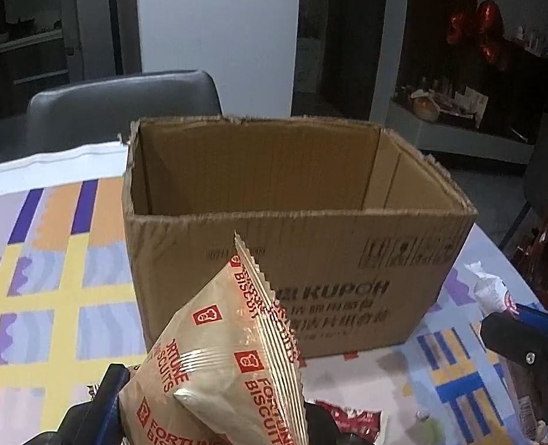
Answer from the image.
Depth estimate for the open cardboard box at <297, 258>, please.
21.1 cm
Calculate the distance from the red candy at <356, 421> to the surface at <41, 28>.
376.9 cm
How far away from the viewer does the red candy at <356, 421> sit?
23.4 cm
Report the depth value at the surface at <300, 95>.
356.0 cm
Give the depth of the surface at <55, 413> relative to the camera.
21.2 cm
